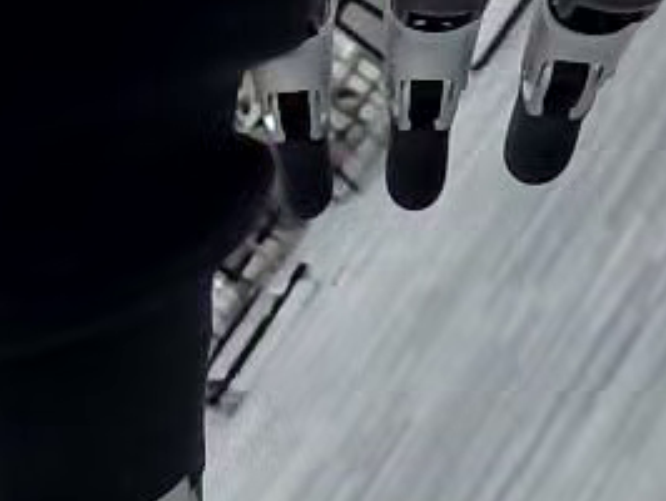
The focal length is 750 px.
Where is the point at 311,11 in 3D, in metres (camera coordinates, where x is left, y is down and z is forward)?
(0.002, -0.020, 0.068)

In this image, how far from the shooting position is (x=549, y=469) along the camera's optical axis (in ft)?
3.735

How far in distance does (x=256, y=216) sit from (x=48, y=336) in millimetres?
19

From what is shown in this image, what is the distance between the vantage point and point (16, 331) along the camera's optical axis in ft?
0.166

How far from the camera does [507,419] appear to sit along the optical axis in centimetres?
134.7

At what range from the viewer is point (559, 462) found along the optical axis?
112.4 cm

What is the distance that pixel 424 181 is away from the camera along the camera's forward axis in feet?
0.601

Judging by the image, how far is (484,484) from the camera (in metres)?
1.261

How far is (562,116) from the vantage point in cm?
17.6

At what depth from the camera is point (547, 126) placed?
177mm

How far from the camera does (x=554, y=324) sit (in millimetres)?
1429

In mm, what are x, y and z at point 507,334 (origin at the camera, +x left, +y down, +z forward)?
(-364, 175, 1571)

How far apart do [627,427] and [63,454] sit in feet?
3.648

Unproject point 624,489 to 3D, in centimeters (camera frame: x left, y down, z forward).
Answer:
(-39.0, 31.7, 96.7)
